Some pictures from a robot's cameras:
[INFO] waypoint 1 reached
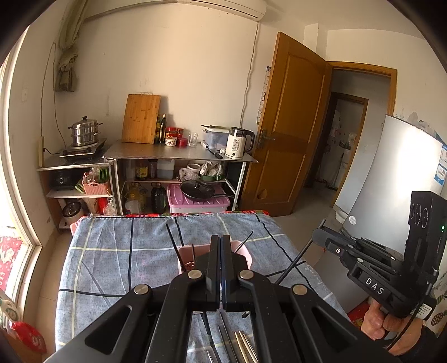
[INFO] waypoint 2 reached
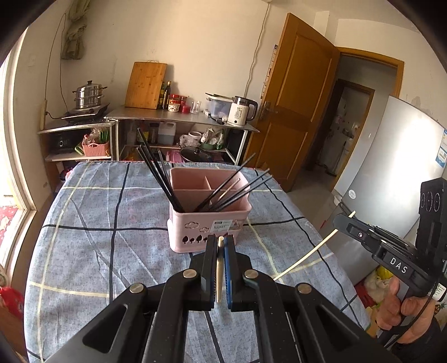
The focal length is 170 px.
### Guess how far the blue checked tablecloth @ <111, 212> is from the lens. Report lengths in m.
0.35 m

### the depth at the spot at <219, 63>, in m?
1.26 m

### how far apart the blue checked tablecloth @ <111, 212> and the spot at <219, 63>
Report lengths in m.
1.59 m

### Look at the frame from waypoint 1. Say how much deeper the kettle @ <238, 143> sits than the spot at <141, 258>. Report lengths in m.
0.84 m

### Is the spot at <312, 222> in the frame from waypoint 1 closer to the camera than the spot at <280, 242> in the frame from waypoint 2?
no

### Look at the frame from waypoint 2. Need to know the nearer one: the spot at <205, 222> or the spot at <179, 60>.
the spot at <205, 222>

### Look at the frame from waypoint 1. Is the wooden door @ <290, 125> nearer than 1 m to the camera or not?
no

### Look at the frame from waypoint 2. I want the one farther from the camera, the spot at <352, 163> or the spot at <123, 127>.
the spot at <352, 163>

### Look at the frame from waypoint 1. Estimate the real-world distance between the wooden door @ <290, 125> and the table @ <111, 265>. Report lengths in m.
1.66 m

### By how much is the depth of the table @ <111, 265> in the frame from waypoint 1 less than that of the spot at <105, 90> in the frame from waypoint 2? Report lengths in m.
0.70 m

